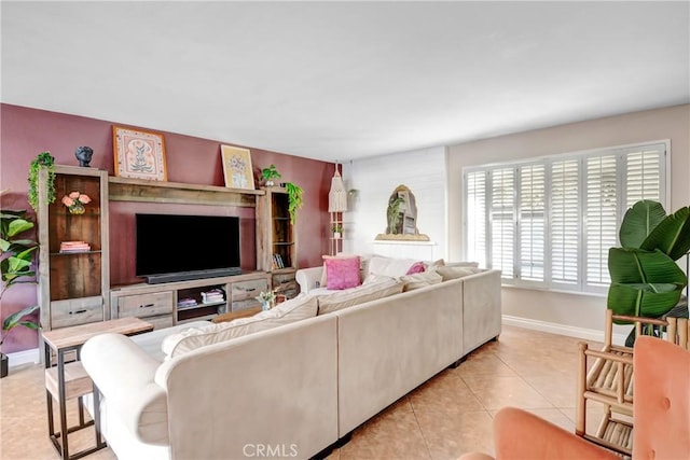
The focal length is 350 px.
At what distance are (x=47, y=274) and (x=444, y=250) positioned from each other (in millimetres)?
4460

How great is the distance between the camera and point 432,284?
2.83 meters

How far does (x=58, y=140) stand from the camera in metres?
3.47

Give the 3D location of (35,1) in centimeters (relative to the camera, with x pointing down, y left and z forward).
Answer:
(-114, 155, 176)

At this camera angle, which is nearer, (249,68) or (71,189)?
(249,68)

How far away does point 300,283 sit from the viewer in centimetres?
486

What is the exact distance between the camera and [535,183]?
4180mm

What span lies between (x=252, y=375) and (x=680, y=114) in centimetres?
439

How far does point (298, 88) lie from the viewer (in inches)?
114

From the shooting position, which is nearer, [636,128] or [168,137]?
[636,128]

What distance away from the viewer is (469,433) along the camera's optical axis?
2139 millimetres

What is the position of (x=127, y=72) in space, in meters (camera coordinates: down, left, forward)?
(-1.14, 1.58, 2.55)

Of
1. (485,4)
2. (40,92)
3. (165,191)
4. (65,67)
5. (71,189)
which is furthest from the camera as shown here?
(165,191)

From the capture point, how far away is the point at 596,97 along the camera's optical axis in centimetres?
312

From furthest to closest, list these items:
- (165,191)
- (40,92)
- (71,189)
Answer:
(165,191) → (71,189) → (40,92)

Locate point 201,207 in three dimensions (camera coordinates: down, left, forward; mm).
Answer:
(-291, 1850, 4520)

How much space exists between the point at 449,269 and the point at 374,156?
2954 mm

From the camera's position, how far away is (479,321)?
338 centimetres

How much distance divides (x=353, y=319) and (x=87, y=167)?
3.13 meters

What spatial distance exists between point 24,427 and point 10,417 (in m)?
0.22

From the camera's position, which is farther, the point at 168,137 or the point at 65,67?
the point at 168,137

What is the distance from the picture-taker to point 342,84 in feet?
9.21

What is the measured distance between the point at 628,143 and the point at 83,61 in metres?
4.83
